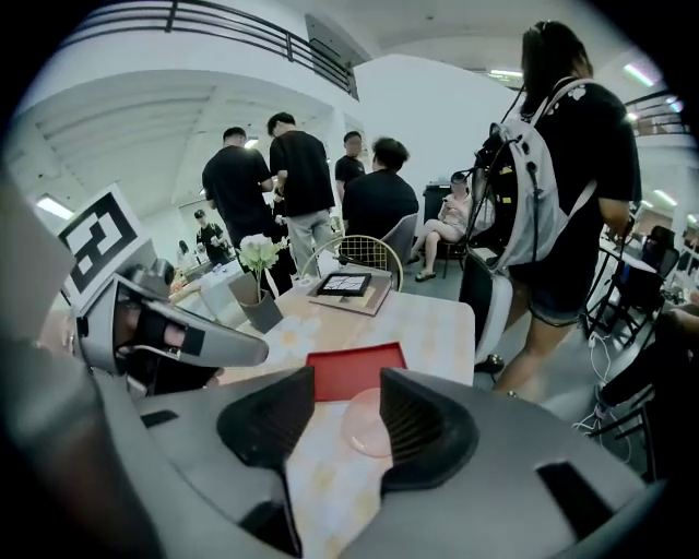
Seen from the camera, point column 418, row 254 lies at a depth of 191.0cm.
The distance from the camera to point column 301, row 286 is 59.6cm.
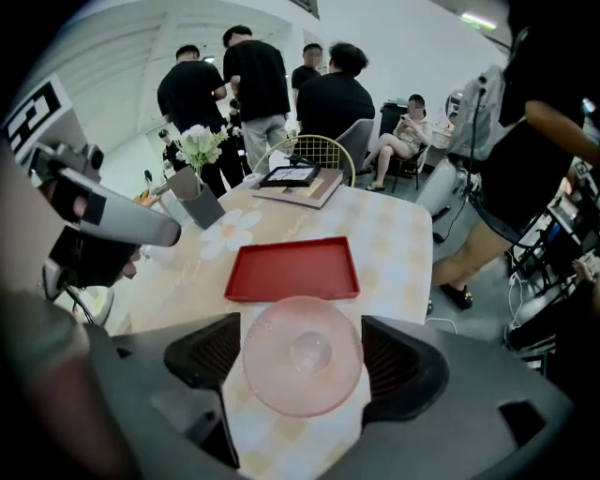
Seen from the camera, the red tray at column 292, row 268 lies at a depth of 22.3cm.
The distance from the camera to point column 202, row 231 is 34.8cm.
